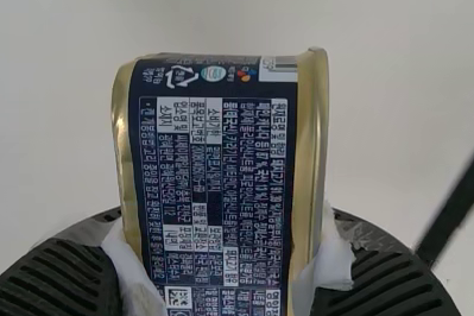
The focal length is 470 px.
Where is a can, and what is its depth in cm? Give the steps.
Location: (221, 136)
Edges: (122, 218), (321, 212)
Apparent span = √((321 − 122)² + (218 − 212)²) = 199 px
True span ≈ 4.4 cm
Distance from the camera = focal length × true span ÷ apparent span = 470 × 4.4 ÷ 199 = 10.4 cm
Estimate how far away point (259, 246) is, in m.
0.104
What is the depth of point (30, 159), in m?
0.287
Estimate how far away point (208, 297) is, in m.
0.109
